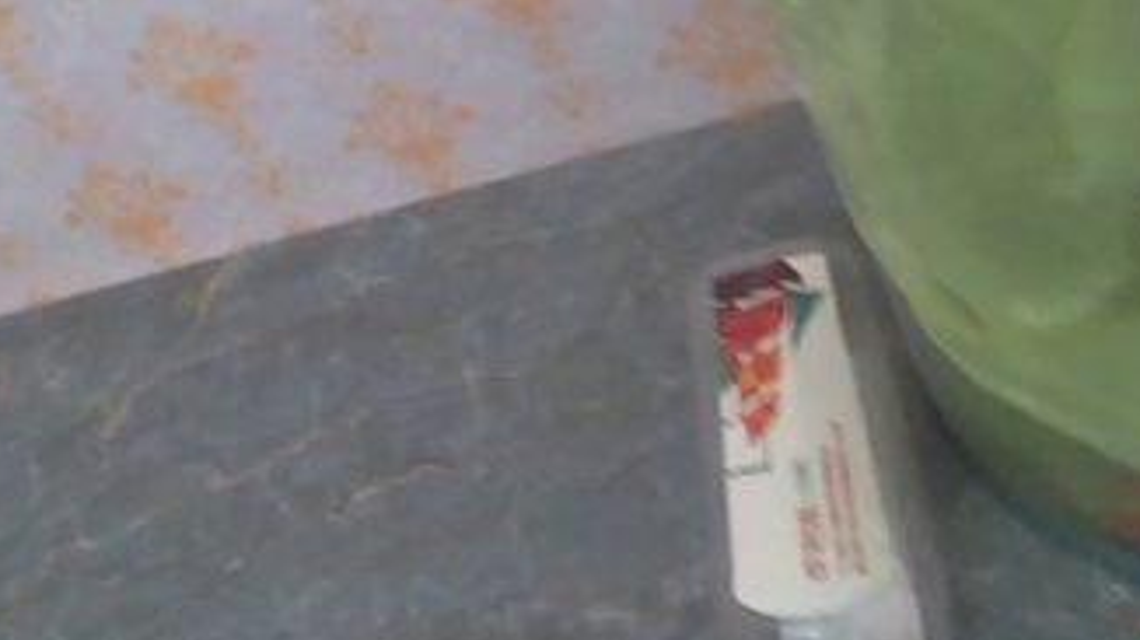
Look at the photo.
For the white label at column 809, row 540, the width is 4.2 cm.
